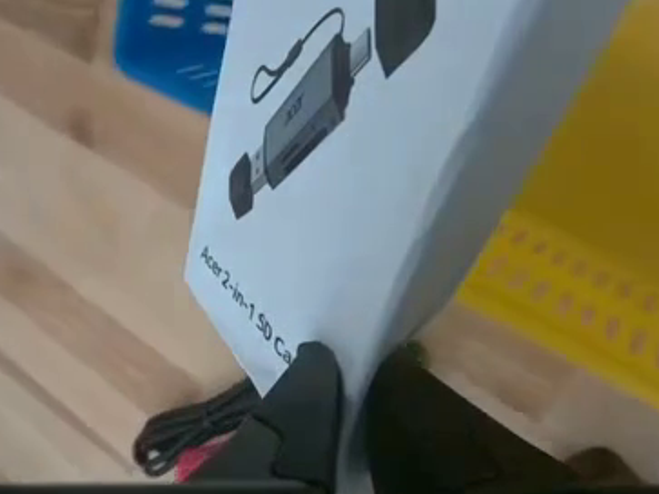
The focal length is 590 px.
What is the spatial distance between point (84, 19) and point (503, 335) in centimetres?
25.2

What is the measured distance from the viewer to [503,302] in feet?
0.55

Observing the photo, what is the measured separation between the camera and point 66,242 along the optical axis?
1.120 ft

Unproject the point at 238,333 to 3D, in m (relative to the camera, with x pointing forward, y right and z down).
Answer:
(0.131, -0.021, 0.019)

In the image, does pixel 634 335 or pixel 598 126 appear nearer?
pixel 634 335

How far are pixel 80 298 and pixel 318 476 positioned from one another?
0.32 meters

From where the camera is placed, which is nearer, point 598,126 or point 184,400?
point 598,126

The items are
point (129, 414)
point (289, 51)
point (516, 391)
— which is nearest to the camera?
point (289, 51)

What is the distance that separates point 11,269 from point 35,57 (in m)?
0.14

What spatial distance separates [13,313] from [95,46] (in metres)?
0.20

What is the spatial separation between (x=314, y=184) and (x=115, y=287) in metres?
0.26

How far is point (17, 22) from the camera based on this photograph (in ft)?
1.05

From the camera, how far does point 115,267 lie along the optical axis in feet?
1.07

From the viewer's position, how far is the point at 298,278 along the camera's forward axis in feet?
0.36

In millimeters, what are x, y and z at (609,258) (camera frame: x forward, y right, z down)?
(196, 90, 4)

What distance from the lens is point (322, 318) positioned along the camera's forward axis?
0.10 metres

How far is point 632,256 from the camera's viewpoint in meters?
0.19

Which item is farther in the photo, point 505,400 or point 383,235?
point 505,400

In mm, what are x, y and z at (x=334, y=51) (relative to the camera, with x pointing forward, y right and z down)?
(101, 1, -33)

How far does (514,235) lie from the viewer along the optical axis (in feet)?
0.63

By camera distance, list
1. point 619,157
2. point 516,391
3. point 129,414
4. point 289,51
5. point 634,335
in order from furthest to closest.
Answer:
point 129,414 → point 516,391 → point 619,157 → point 634,335 → point 289,51

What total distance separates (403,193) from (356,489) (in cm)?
4.9

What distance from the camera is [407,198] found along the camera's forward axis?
0.09 m
